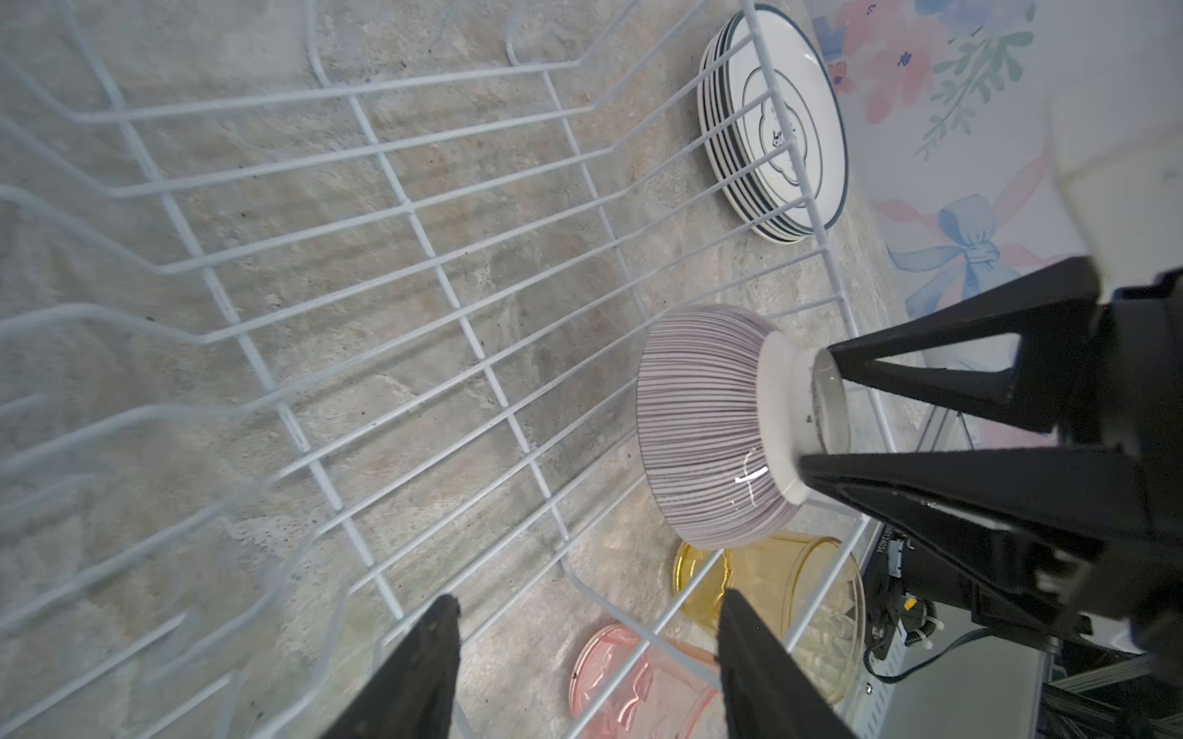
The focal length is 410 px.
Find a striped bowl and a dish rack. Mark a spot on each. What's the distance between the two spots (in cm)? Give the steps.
Striped bowl: at (741, 398), depth ≈ 15.9 cm
Dish rack: at (150, 468), depth ≈ 15.5 cm
Difference across the image ≈ 22.5 cm
Depth difference = 15.9 - 15.5 = 0.4 cm
Total distance = √(difference across the image² + depth difference²) = √(22.5² + 0.4²) = 22.5 cm
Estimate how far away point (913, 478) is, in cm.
12.7
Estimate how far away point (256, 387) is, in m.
0.175
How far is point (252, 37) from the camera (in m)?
0.184
